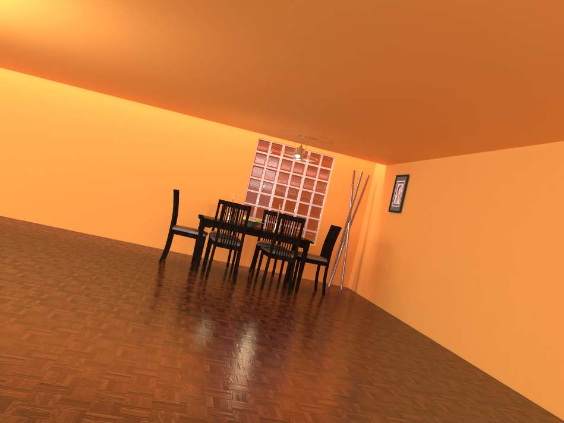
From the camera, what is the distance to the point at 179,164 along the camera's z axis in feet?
22.5

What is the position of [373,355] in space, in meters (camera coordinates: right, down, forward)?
(0.62, 0.98, 3.59)

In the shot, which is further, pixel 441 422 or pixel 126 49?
pixel 126 49

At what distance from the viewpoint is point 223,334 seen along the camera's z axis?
3246 mm

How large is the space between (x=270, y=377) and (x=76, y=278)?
6.47 ft

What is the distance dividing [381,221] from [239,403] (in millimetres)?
4691

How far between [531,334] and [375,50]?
2.16 m

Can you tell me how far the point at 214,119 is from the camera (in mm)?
6303

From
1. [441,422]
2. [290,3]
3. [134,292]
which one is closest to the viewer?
[290,3]

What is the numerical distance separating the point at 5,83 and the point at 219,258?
3.41 meters

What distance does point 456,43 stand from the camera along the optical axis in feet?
7.63

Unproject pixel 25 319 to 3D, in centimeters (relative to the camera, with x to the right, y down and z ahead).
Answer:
(-129, 54, 267)

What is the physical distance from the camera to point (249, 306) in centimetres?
432

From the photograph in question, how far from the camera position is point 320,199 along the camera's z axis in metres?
7.19

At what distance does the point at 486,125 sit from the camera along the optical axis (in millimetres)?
3638

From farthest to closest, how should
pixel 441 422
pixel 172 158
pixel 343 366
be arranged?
pixel 172 158, pixel 343 366, pixel 441 422

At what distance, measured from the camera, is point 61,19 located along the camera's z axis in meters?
3.41

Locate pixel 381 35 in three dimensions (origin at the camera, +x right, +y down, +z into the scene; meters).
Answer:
(0.46, -0.82, 2.43)

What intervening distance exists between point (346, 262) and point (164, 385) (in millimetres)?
5257

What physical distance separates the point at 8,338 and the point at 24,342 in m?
0.07

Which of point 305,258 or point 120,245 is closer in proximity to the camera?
point 305,258

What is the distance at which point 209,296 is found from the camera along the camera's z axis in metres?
4.39

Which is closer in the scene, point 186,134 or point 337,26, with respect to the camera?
point 337,26
